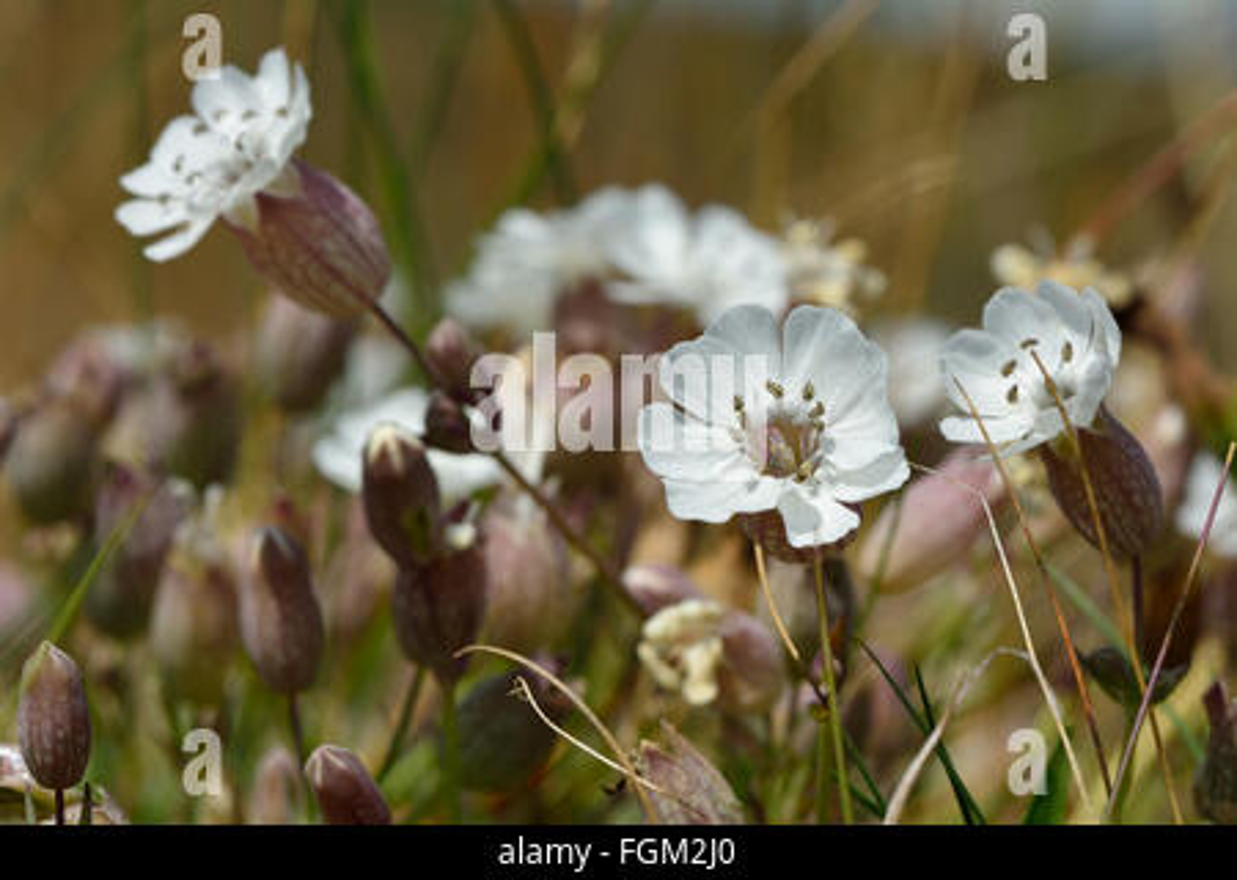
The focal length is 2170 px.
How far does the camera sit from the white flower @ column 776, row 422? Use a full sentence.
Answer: The image puts the white flower @ column 776, row 422 at a depth of 19.0 cm.
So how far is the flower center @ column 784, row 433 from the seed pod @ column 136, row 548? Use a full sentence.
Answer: The 3D distance between the flower center @ column 784, row 433 and the seed pod @ column 136, row 548 comes to 8.3 cm.
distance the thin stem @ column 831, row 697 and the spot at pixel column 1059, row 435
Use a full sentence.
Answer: The Euclidean distance from the thin stem @ column 831, row 697 to the spot at pixel column 1059, row 435 measures 3.4 cm.
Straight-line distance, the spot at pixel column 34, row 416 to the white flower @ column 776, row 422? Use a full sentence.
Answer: Going straight from the spot at pixel column 34, row 416 to the white flower @ column 776, row 422 covers 11.2 cm.
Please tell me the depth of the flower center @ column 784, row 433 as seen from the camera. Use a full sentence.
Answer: From the viewpoint of this photo, the flower center @ column 784, row 433 is 18.9 cm away.
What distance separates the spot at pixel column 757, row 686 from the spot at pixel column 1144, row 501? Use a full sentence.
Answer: The straight-line distance between the spot at pixel column 757, row 686 and the spot at pixel column 1144, row 501 is 4.2 cm.
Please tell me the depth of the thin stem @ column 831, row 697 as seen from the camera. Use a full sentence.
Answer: From the viewpoint of this photo, the thin stem @ column 831, row 697 is 17.7 cm away.
